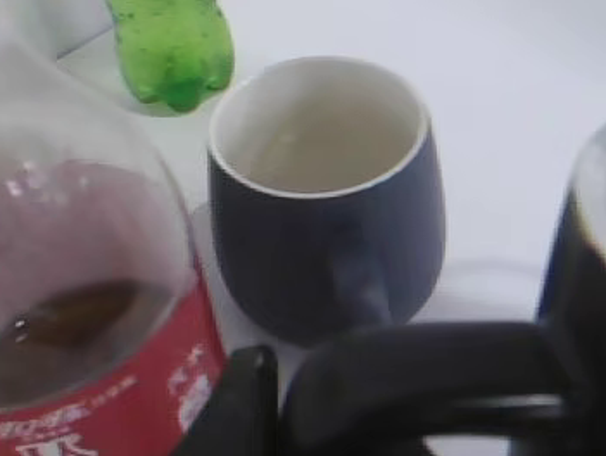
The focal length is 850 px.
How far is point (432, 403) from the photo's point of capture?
0.259ft

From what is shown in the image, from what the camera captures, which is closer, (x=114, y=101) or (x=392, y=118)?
(x=392, y=118)

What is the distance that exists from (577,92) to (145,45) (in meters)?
0.21

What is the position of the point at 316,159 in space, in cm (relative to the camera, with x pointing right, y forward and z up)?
(0.5, 32.7, 2.6)

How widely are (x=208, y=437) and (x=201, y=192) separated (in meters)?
0.31

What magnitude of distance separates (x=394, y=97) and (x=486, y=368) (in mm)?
235

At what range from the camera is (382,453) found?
0.287 ft

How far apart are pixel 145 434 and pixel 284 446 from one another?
8.1 cm

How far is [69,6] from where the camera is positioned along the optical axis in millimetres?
490

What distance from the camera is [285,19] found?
1.594ft

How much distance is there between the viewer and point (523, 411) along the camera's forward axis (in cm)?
7.7

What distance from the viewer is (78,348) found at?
0.15m

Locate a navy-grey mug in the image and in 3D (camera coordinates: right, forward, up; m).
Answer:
(328, 206), at (0.008, 0.268, 0.007)

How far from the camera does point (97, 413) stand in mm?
150

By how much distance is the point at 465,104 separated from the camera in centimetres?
41.8

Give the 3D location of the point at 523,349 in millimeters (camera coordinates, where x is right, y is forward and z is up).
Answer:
(21, 82, -12)

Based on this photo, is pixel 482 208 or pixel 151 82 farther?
pixel 151 82

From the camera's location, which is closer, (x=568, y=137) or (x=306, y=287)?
(x=306, y=287)
